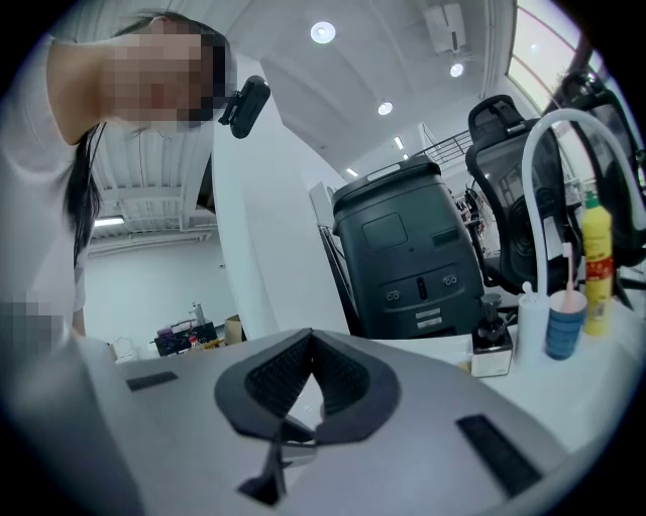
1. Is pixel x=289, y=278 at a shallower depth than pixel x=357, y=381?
no
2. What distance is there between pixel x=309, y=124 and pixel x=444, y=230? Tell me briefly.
Around 503.3 centimeters, point to point.
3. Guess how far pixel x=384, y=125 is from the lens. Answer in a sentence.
The depth is 378.9 centimeters.
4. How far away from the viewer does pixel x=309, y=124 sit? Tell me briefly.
Somewhere near 366.1 centimeters.
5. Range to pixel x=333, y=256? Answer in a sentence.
Its depth is about 108.4 centimeters.
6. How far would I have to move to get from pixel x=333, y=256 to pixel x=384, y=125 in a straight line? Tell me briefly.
Close to 544.9 centimeters.
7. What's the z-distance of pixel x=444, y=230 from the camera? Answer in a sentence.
It's 46.0 centimeters away.
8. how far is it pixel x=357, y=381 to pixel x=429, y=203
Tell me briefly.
Around 63.5 centimeters.
